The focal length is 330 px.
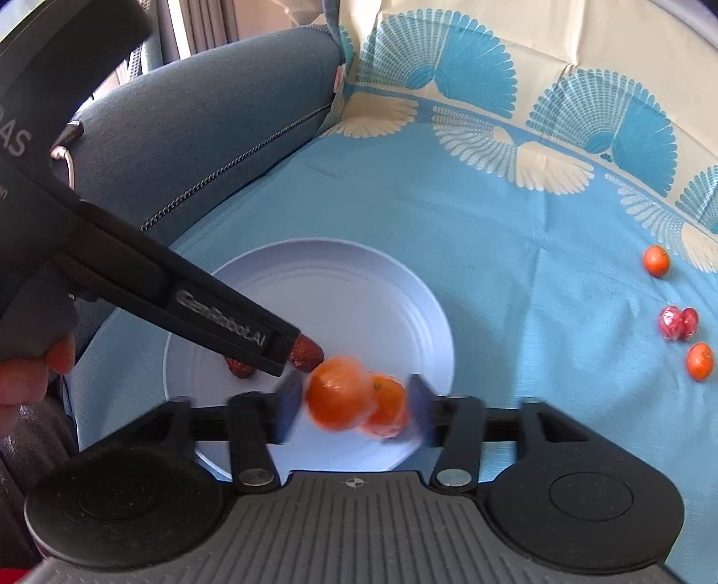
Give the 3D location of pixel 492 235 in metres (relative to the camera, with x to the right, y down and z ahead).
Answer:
(0.140, -0.068, 0.320)

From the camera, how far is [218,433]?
0.08 metres

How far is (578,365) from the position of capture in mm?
223

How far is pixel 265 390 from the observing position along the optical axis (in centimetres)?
21.5

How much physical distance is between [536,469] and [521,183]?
412 mm

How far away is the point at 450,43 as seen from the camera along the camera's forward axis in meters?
0.39

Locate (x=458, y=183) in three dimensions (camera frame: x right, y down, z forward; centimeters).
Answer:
(12.4, -14.3, 37.8)

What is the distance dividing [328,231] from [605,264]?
0.987ft

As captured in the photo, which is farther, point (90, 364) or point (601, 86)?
point (601, 86)

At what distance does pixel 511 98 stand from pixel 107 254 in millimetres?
544

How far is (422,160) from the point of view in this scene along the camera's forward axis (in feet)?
1.35

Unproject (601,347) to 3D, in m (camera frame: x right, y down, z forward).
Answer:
(0.212, 0.039, 0.232)

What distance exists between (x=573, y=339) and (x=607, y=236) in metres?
0.18

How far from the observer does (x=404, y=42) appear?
1.356ft

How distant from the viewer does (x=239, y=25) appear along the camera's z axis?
679mm

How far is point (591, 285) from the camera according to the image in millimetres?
276

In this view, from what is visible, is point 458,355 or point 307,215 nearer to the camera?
point 458,355

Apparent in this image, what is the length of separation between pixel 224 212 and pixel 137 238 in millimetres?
277

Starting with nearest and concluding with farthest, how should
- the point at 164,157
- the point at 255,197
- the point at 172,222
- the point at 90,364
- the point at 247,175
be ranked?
1. the point at 90,364
2. the point at 164,157
3. the point at 172,222
4. the point at 255,197
5. the point at 247,175

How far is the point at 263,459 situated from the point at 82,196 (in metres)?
0.27

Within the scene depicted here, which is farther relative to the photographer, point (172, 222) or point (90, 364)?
point (172, 222)

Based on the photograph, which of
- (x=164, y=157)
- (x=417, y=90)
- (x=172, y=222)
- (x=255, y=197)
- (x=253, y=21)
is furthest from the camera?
(x=253, y=21)

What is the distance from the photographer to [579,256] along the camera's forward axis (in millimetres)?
300
